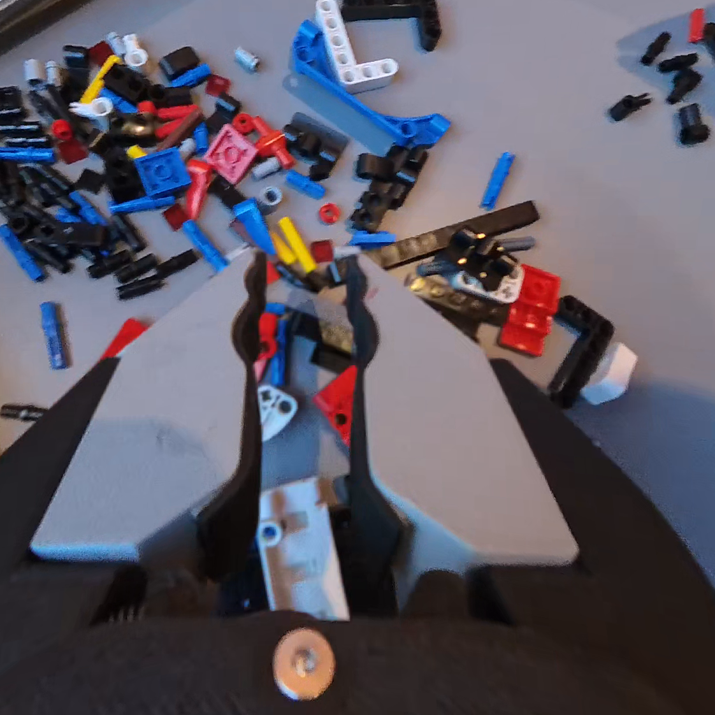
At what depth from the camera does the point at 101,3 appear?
185 millimetres

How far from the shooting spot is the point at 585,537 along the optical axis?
0.233ft

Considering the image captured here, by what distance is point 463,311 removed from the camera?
200mm

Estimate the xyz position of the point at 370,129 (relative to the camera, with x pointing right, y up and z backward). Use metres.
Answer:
(0.005, 0.094, -0.201)

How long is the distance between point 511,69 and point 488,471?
0.199 meters

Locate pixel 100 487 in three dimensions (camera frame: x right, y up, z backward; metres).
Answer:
(-0.036, -0.018, -0.070)

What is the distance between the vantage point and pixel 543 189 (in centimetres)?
21.2

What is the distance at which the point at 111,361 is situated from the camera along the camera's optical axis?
0.089 metres

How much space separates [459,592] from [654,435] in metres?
0.181

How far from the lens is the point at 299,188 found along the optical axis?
195 millimetres

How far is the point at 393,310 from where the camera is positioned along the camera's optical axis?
107mm

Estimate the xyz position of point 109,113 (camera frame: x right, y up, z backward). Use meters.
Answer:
(-0.093, 0.092, -0.176)

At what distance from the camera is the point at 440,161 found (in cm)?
20.6

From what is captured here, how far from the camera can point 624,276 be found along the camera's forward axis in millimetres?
216

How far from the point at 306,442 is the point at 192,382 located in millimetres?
107
